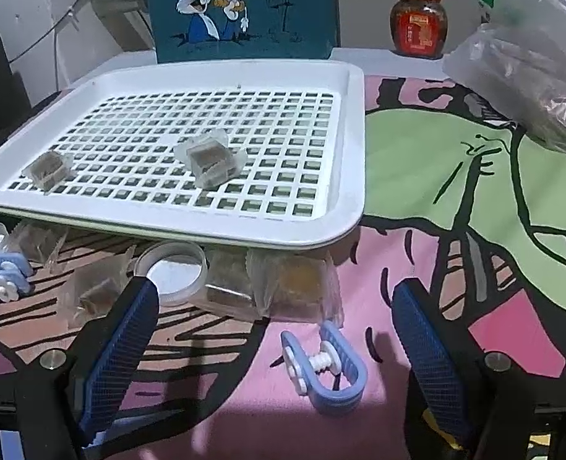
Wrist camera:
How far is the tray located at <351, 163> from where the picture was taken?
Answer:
22.0 cm
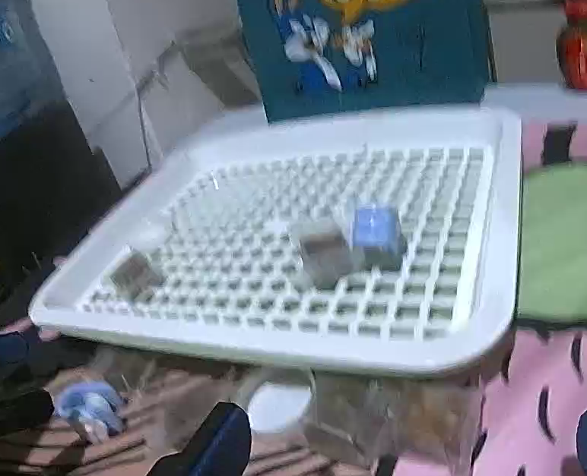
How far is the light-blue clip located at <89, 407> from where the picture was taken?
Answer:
23.0 cm
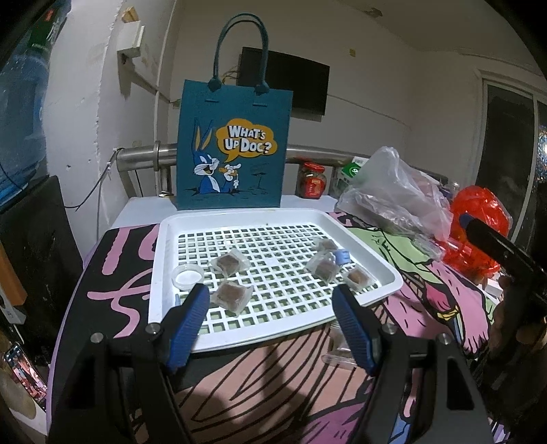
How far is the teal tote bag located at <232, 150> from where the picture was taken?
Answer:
45.6 cm
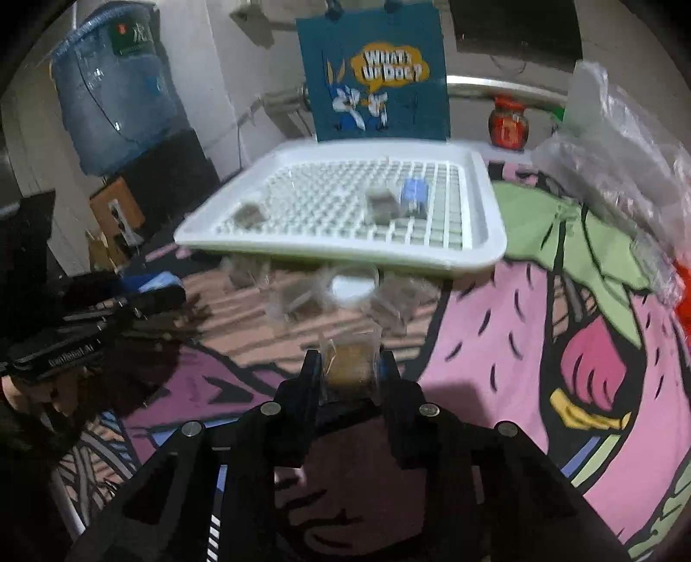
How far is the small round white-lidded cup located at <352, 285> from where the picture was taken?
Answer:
19.4 cm
